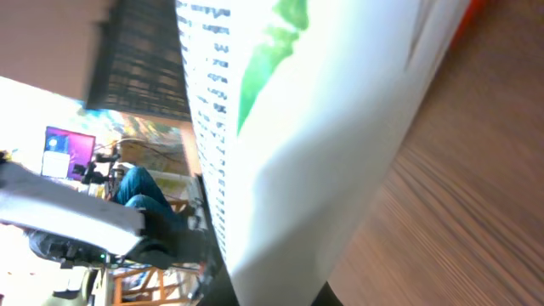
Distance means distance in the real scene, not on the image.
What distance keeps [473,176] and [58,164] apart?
2.634 meters

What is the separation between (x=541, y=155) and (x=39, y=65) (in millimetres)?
997

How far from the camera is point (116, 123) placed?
2.627 metres

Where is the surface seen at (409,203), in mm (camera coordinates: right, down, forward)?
(133, 49, 261)

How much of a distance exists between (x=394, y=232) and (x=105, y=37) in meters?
0.542

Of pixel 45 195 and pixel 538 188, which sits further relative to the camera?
pixel 45 195

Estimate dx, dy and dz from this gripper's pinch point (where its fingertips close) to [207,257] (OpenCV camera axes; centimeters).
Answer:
(-11.7, 16.6, 42.6)

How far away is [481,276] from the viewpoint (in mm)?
205

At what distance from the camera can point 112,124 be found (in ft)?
8.529

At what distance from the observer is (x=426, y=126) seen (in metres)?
0.265

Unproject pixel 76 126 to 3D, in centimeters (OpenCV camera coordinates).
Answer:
(-171.1, -22.8, 241.9)

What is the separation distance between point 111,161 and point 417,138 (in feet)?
8.120

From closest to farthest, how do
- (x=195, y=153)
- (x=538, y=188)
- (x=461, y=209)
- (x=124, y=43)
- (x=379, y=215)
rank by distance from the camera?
1. (x=538, y=188)
2. (x=461, y=209)
3. (x=379, y=215)
4. (x=124, y=43)
5. (x=195, y=153)

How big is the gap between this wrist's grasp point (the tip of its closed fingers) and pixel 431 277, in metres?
0.208

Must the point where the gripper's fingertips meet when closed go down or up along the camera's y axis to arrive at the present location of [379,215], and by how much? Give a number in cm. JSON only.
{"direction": "down", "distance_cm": 3.1}

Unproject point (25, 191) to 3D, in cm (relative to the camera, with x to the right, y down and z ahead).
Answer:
(-30.3, 4.9, 33.9)

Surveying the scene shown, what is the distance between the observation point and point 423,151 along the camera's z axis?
0.857 feet

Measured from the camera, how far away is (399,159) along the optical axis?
27.9cm

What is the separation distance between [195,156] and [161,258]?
0.335m

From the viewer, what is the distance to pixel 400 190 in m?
0.271

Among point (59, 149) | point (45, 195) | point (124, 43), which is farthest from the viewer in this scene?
point (59, 149)

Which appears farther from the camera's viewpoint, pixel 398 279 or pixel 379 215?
pixel 379 215

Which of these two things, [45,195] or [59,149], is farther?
[59,149]

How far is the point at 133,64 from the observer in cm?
51.4

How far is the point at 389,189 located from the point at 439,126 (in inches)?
2.98

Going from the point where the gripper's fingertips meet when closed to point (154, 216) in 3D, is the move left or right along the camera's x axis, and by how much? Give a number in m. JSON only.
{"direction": "left", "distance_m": 0.202}

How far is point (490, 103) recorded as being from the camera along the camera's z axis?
22.6 cm
